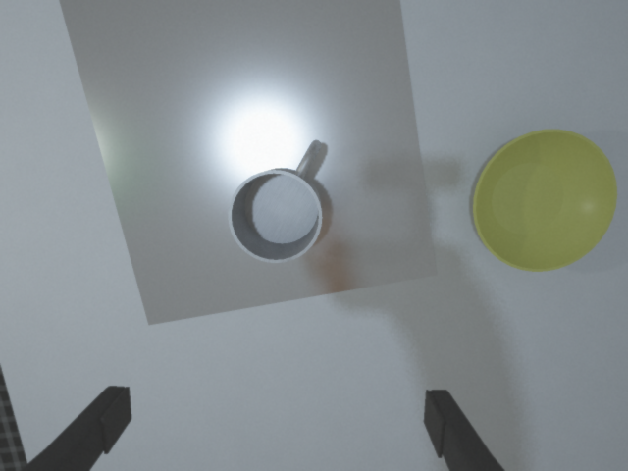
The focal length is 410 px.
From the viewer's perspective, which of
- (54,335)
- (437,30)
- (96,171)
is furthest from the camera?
(54,335)

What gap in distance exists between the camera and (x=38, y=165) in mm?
438

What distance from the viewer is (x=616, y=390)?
1.589 ft

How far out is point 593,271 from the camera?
0.457 metres

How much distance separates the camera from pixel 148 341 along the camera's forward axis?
1.559 feet

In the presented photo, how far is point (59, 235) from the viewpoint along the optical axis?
0.452 metres

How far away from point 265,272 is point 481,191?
0.795 ft

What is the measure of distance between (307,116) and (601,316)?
0.396m

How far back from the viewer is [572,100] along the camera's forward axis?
16.66 inches

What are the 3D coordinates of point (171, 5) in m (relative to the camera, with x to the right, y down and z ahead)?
(-0.140, -0.226, 0.407)

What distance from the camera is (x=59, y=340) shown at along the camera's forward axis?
475 millimetres

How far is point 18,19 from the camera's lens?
0.411 meters

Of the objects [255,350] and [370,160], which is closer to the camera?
[370,160]

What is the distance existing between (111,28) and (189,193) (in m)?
0.178

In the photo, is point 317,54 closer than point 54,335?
Yes

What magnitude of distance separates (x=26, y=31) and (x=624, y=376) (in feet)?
2.450

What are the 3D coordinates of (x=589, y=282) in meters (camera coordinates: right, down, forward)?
(0.306, 0.052, 0.460)
